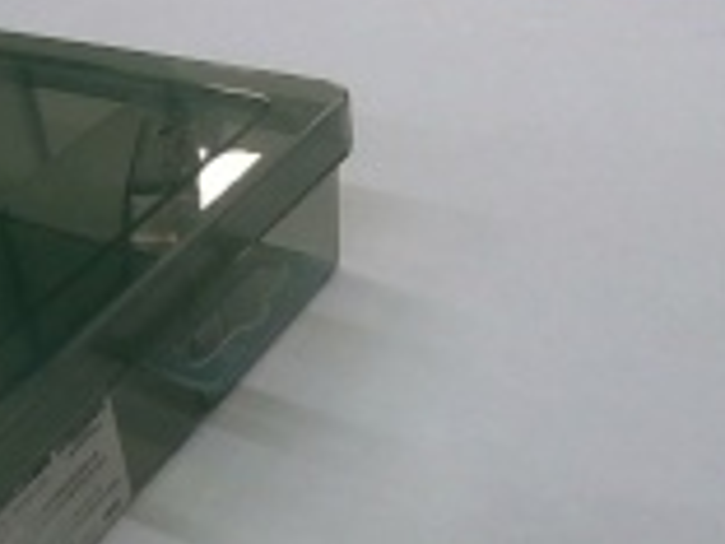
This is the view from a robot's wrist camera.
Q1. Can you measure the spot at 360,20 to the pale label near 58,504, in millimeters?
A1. Approximately 257 mm.

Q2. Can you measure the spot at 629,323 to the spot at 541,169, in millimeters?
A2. Approximately 70 mm.

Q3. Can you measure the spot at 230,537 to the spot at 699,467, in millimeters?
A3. Approximately 90 mm.

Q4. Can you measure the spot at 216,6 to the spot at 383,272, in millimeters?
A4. Approximately 190 mm.

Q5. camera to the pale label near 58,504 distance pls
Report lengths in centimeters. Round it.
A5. I'd say 17 cm.

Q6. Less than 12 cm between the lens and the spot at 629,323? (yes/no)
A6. No.

